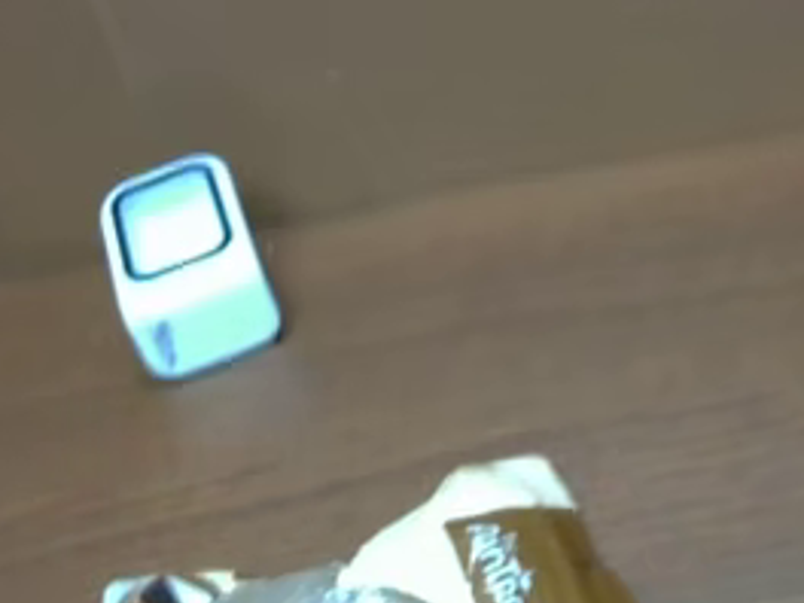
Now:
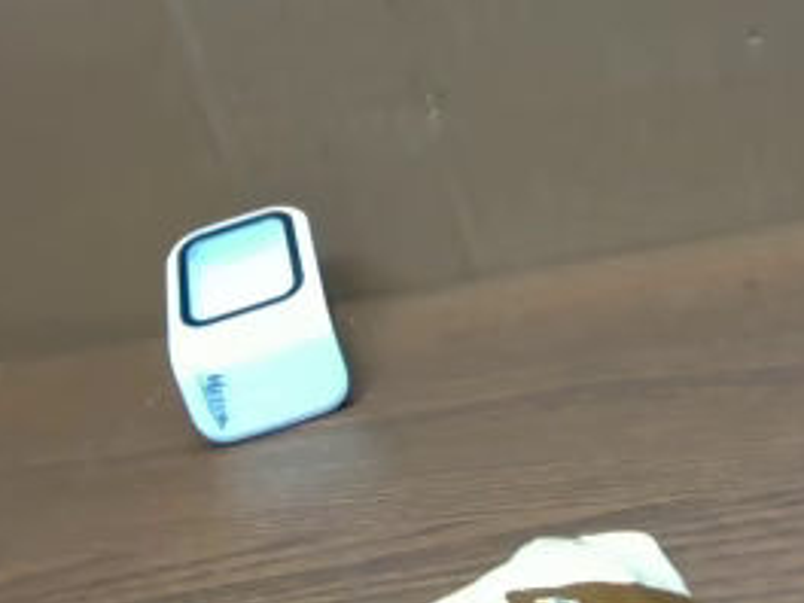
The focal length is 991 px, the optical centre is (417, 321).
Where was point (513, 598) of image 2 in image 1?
[449, 527]
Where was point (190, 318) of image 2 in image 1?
[132, 271]
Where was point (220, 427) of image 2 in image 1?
[170, 366]
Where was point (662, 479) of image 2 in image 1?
[548, 404]
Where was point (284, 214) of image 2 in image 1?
[205, 166]
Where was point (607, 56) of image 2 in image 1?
[488, 13]
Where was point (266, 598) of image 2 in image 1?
[242, 522]
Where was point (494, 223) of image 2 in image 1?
[392, 157]
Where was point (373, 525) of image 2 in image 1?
[320, 452]
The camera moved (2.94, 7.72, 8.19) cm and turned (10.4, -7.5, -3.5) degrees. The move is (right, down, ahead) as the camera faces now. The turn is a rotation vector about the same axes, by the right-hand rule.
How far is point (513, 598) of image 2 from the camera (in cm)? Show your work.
In image 1: (449, 527)
Lens distortion: small
With the camera's turn undone = (449, 527) rotated by (-10.4, 7.5, 3.5) degrees = (567, 734)
Parallax in y = 734 − 598 = 136 px
Pixels from centre = 734 − 321 = 413 px
Depth = (focal length × move down − pixels from centre × move ahead) / parallax = (991 × 7.72 − 413 × 8.19) / 136 = (7650.52 − 3382.47) / 136 = 4268.05 / 136 = 31.4 cm
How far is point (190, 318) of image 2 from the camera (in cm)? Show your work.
In image 1: (132, 271)
Lens distortion: small
With the camera's turn undone = (132, 271) rotated by (-10.4, 7.5, 3.5) degrees = (265, 438)
Parallax in y = 438 − 318 = 120 px
Pixels from centre = 438 − 321 = 117 px
Depth = (focal length × move down − pixels from centre × move ahead) / parallax = (991 × 7.72 − 117 × 8.19) / 120 = (7650.52 − 958.23) / 120 = 6692.29 / 120 = 55.8 cm
